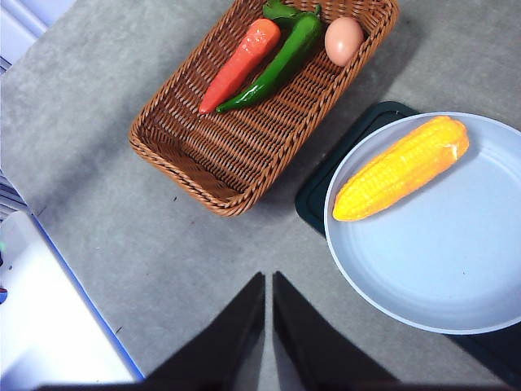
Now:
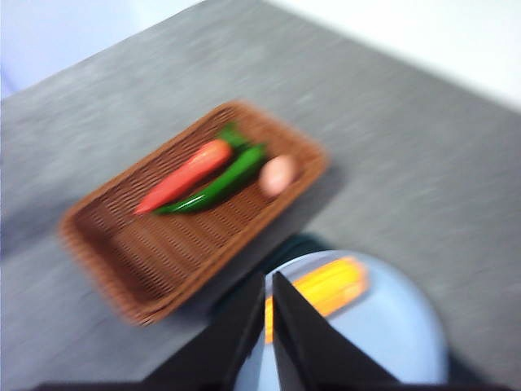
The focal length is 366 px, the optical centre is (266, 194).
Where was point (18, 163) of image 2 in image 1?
[79, 87]
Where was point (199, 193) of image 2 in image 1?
[260, 79]
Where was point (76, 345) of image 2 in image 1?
[178, 243]
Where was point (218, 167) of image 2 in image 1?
[275, 46]
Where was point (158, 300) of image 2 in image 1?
[241, 193]
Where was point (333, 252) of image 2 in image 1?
[422, 115]
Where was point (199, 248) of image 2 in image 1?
[271, 137]
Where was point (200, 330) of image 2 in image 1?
[288, 216]
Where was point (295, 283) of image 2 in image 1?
[382, 156]
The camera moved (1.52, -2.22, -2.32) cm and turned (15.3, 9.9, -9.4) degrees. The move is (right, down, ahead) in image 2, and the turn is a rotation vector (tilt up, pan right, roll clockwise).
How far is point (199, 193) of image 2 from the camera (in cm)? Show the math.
In image 1: (260, 79)
Lens distortion: small
With the camera's turn undone = (260, 79) rotated by (-15.3, -9.9, 9.4) degrees = (208, 175)
Parallax in y = 175 − 193 = -18 px
Pixels from centre = 175 − 194 = -19 px
Depth = (focal length × move down − pixels from centre × move ahead) / parallax = (366 × (-2.22) − (-19) × (-2.32)) / (-18) = (-812.52 − 44.08) / (-18) = -856.6 / (-18) = 47.6 cm
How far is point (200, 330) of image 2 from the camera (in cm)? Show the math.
In image 1: (288, 216)
Lens distortion: small
With the camera's turn undone = (288, 216) rotated by (-15.3, -9.9, 9.4) degrees = (211, 317)
Parallax in y = 317 − 330 = -13 px
Pixels from centre = 317 − 194 = 123 px
Depth = (focal length × move down − pixels from centre × move ahead) / parallax = (366 × (-2.22) − 123 × (-2.32)) / (-13) = (-812.52 − (-285.36)) / (-13) = -527.16 / (-13) = 40.6 cm
